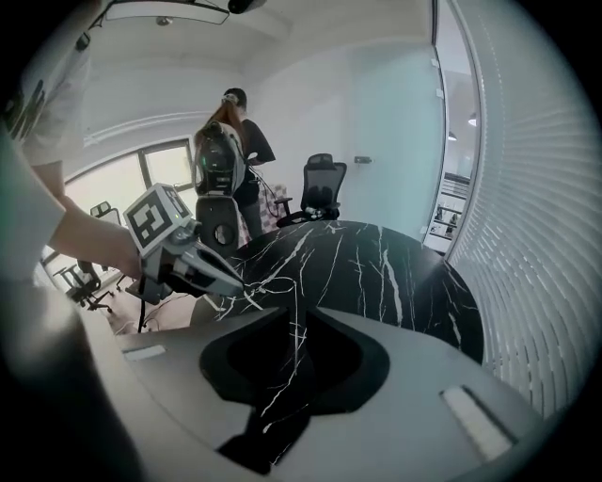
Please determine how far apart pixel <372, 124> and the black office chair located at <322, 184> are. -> 86.8 cm
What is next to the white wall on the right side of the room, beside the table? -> White slatted blinds hang next to the table on the right.
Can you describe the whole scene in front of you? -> You are in a bright room with white walls, a frosted glass panel and white slatted blinds on the right. A rounded black table with white marble-like veins is ahead, and a hand on the left holds a device with a square black-and-white marker on it. Farther back, someone with a backpack stands near the windows, and there are office chairs in the room.
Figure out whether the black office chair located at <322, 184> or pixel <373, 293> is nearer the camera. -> pixel <373, 293>
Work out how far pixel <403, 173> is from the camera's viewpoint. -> 121.6 cm
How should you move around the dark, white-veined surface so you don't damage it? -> Approach it slowly and keep your gripper's hard edges from scraping or knocking against its polished top.
